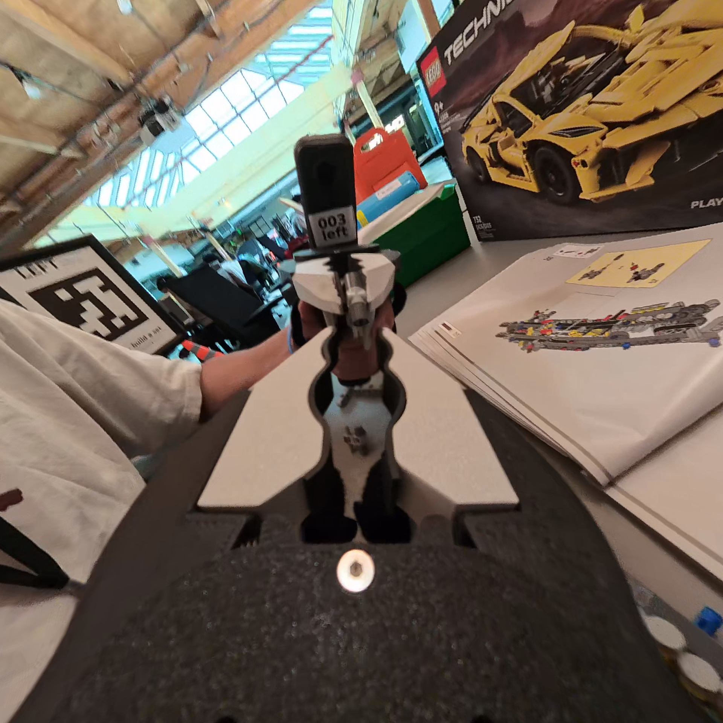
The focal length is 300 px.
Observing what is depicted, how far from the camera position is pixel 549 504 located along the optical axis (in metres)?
0.063

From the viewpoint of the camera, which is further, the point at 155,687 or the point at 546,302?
the point at 546,302

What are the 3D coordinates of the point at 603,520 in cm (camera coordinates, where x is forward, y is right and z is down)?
(14.5, 11.6, 7.6)

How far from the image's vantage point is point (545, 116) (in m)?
0.305

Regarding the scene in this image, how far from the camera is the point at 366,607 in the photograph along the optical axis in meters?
0.045

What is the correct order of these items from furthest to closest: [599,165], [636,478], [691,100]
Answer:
[599,165]
[691,100]
[636,478]

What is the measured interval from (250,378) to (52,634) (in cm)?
26.3

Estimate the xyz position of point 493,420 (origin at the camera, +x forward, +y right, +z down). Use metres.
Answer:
(0.084, 0.036, 0.016)

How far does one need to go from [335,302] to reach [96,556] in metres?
0.304

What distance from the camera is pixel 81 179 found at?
4140 mm

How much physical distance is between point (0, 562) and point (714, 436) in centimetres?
43.8

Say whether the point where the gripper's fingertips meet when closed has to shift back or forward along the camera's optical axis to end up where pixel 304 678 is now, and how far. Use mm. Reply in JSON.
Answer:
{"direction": "back", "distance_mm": 113}

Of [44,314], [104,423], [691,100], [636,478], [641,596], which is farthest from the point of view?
[44,314]

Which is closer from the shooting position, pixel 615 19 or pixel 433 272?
pixel 615 19

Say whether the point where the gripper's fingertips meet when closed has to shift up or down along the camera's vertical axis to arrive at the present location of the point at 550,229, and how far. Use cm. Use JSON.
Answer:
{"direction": "up", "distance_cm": 15.0}

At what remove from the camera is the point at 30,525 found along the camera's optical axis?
0.762ft

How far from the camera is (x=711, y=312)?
0.554ft

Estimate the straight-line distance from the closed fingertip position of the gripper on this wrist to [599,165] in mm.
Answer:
318

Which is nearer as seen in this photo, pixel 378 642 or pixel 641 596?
pixel 378 642

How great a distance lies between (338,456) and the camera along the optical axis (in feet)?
0.945

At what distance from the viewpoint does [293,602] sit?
0.151ft

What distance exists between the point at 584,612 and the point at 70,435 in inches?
16.30

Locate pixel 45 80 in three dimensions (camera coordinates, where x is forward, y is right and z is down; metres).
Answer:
(3.122, -3.250, -2.897)

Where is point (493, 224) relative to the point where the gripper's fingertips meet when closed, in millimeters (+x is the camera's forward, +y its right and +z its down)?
(307, 201, -191)

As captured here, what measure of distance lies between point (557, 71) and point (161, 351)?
2.822ft

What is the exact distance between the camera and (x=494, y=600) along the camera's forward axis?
4.6cm

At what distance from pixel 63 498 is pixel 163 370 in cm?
18.8
